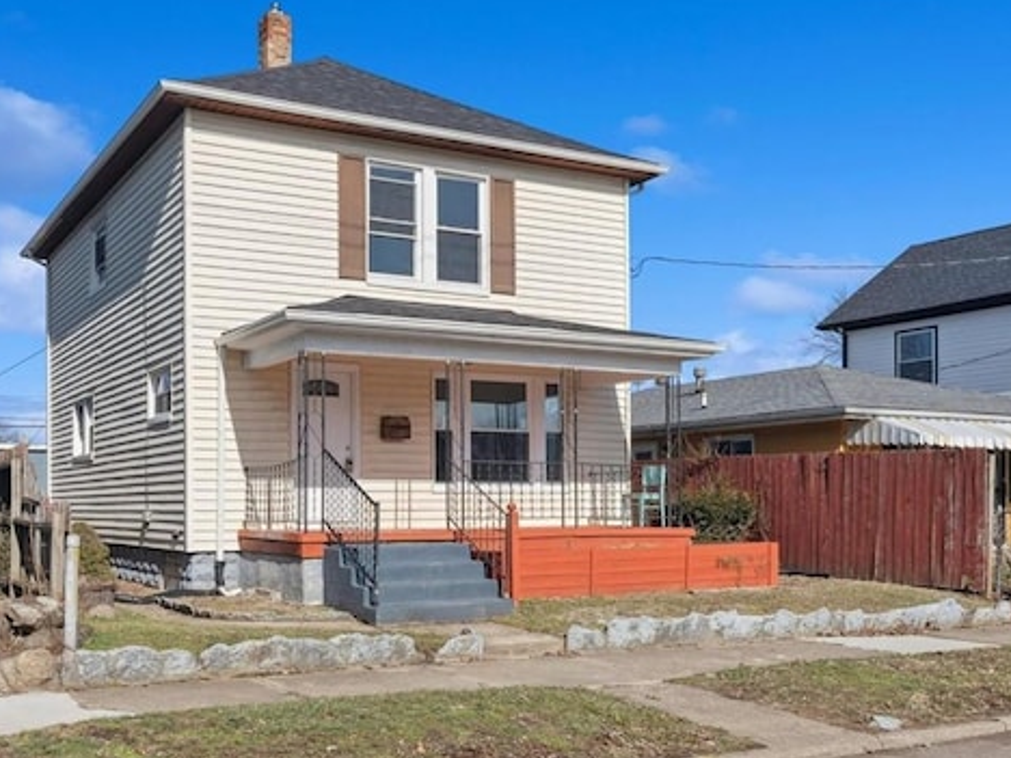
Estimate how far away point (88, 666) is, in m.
8.609
